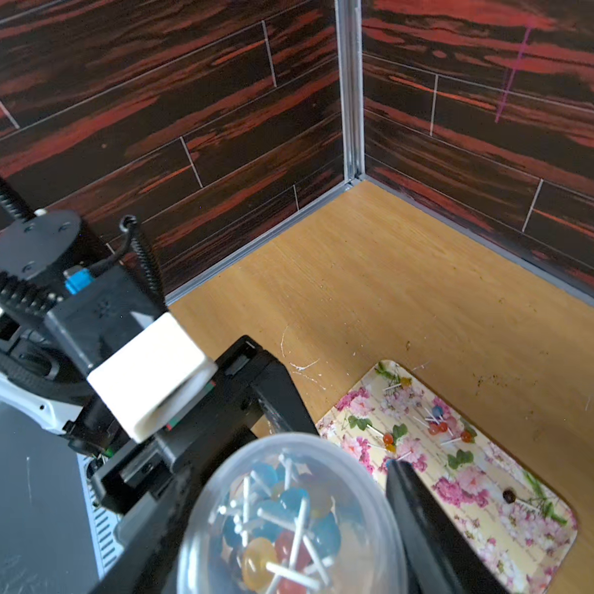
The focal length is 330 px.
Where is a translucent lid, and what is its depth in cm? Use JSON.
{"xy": [264, 504], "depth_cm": 8.6}
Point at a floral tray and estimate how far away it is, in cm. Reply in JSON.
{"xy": [389, 421], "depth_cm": 50.1}
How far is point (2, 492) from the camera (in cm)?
56.0
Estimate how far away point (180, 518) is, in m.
0.07
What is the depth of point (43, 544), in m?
0.50
